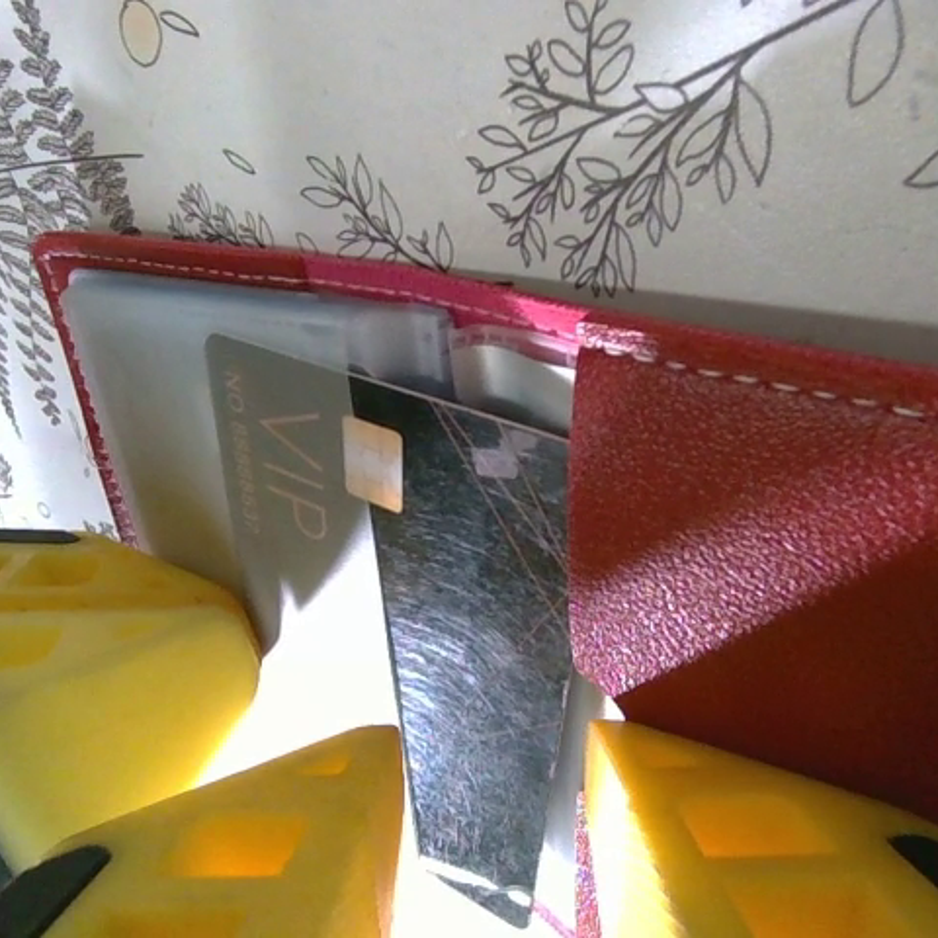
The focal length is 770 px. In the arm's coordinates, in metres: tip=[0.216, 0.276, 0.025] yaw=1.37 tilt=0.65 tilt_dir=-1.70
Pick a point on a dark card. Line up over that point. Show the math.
Dark card: at (469, 626)
Where the gripper would land: (522, 730)
Gap right in the image ≈ -0.008 m
Gap up in the image ≈ 0.013 m
Image right, in the arm's axes = (cos(yaw), sin(yaw)) = (cos(1.37), sin(1.37)) = (0.199, 0.980)
Image up, in the arm's axes = (-sin(yaw), cos(yaw)) = (-0.980, 0.199)
Move = gap right · image right + gap up · image up = -0.008 · (0.199, 0.980) + 0.013 · (-0.980, 0.199) = (-0.014, -0.005) m
Goal = tip + move = (0.216, 0.276) + (-0.014, -0.005) = (0.202, 0.271) m
Distance to move = √((-0.014)² + (-0.005)²) = 0.015 m
Lined up before the move (within 0.02 m)? 0.015 < 0.02, so yes
